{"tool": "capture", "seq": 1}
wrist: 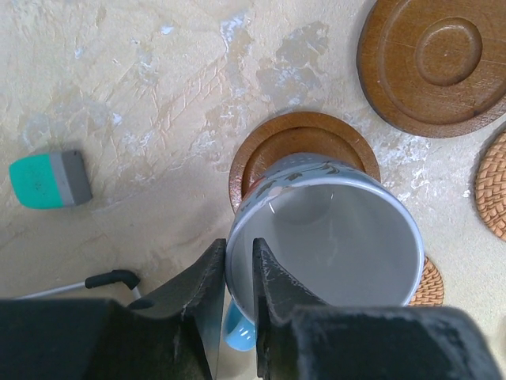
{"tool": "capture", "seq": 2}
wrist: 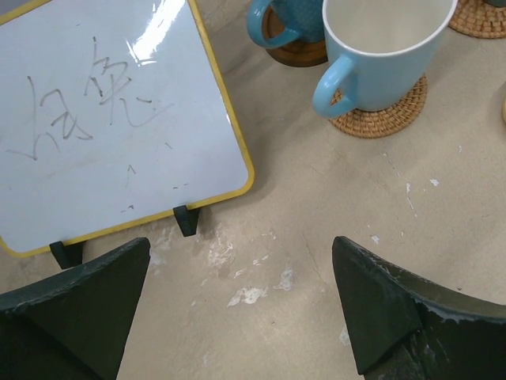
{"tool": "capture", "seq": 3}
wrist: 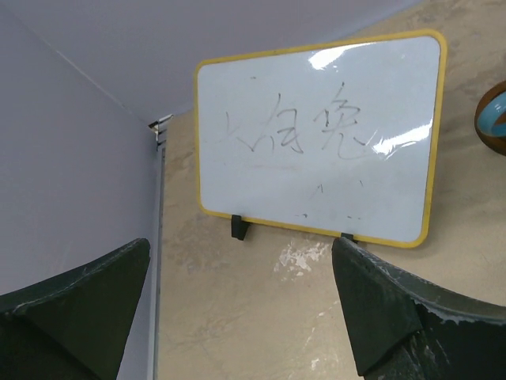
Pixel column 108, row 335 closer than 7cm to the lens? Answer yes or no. No
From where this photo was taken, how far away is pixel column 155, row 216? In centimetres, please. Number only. 55.7
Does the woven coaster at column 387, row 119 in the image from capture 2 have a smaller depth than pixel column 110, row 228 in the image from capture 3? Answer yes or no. Yes
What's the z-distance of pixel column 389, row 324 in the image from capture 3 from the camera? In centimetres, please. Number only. 8.7
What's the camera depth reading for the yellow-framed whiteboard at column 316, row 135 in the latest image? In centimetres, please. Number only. 34.9
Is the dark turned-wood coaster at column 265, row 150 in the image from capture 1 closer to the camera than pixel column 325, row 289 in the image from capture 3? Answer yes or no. Yes
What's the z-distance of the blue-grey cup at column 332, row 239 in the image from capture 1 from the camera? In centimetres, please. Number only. 19.5
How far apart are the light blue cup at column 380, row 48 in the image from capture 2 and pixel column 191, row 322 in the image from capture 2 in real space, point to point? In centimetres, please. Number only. 31.7
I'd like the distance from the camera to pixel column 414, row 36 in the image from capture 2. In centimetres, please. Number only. 24.6
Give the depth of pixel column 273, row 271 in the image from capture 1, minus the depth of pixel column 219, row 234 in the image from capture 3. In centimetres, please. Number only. -36.1
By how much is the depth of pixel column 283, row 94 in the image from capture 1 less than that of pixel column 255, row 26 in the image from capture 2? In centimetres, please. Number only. 3.4
